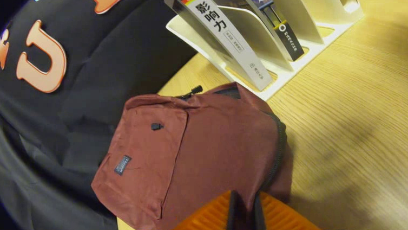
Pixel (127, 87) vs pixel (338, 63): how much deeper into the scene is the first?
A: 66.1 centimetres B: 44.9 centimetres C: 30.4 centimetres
B
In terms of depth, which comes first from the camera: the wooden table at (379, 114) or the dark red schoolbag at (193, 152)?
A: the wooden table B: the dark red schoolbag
A
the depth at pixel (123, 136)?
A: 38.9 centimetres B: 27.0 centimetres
A
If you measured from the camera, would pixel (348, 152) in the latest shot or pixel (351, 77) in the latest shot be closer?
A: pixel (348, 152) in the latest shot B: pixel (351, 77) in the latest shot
A
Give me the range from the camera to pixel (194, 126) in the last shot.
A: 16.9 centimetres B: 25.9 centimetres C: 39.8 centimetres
B
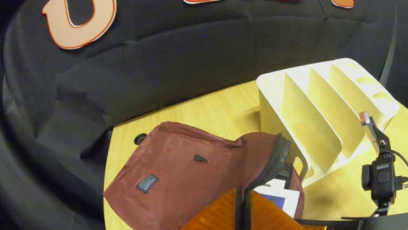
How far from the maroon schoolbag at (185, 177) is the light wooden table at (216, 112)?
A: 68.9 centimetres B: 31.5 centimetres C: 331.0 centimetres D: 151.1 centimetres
B
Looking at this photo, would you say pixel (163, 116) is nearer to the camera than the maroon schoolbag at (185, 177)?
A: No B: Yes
A
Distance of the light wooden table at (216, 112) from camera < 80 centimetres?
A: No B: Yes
B
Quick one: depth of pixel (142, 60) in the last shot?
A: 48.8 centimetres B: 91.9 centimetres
A
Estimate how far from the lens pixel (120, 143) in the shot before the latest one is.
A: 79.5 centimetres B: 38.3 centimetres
B
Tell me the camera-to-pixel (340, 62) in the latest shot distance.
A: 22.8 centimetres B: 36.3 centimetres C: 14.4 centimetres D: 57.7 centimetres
B
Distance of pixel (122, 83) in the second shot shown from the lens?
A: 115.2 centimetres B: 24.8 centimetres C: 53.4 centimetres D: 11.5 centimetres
C
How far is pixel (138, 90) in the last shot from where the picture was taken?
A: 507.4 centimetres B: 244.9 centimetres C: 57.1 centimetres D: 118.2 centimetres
C
